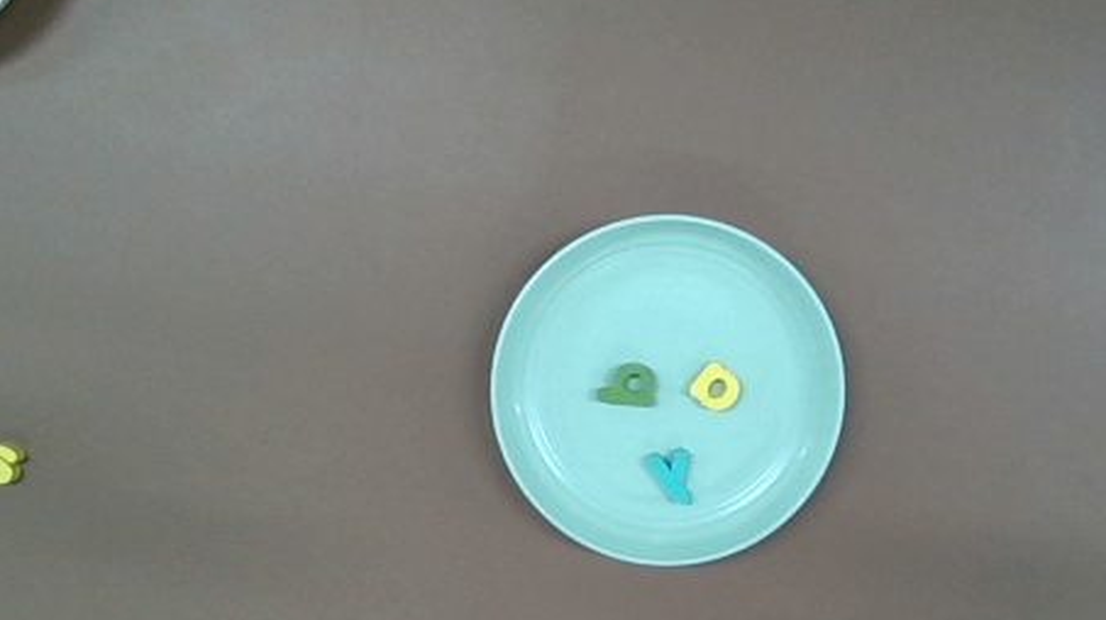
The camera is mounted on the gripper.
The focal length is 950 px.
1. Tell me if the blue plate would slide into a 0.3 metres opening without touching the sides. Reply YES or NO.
YES
